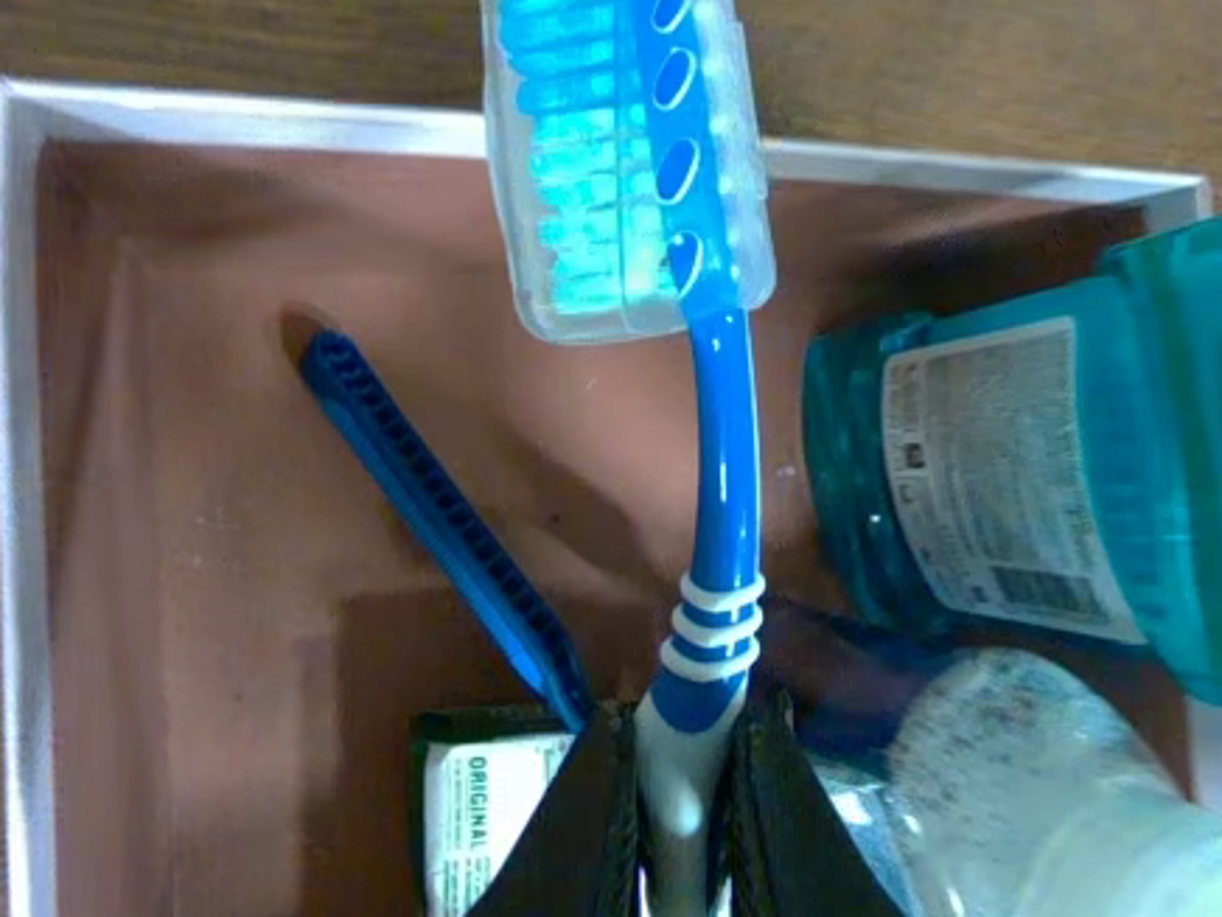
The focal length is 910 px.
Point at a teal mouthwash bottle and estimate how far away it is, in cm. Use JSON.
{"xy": [1181, 455], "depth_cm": 13.8}
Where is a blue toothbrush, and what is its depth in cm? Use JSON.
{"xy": [620, 102], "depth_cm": 8.0}
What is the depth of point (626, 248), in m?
0.082
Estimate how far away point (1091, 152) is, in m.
0.289
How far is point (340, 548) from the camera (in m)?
0.197
